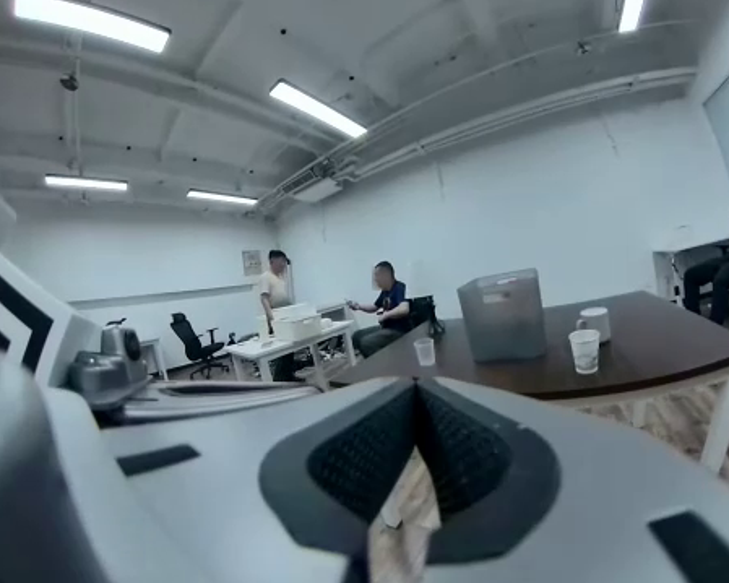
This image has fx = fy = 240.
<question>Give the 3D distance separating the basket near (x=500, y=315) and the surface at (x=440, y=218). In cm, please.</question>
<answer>About 306.4 centimetres.</answer>
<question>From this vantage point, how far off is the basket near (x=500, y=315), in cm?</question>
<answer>The camera is 62.0 centimetres from the basket near (x=500, y=315).</answer>
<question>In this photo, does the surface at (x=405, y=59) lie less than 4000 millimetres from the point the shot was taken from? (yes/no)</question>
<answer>yes</answer>
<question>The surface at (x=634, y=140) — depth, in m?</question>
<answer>Estimated at 1.487 metres.</answer>
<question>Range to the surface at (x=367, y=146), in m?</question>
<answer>Roughly 3.740 metres from the viewpoint.</answer>
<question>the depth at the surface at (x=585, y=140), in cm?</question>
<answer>191.6 centimetres, roughly.</answer>
